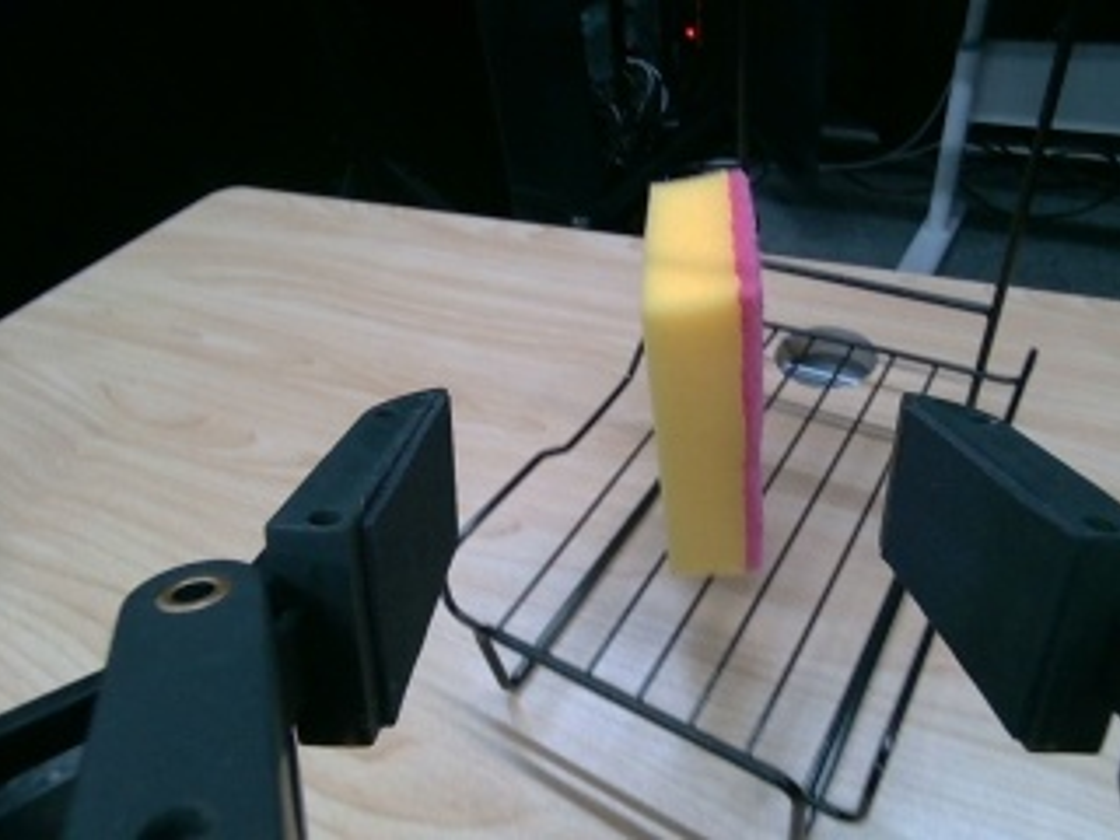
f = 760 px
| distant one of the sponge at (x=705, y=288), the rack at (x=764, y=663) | rack |
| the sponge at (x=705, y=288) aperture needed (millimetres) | 27 |
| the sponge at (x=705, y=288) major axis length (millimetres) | 124 |
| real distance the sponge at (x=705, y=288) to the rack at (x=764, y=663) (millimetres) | 145 |
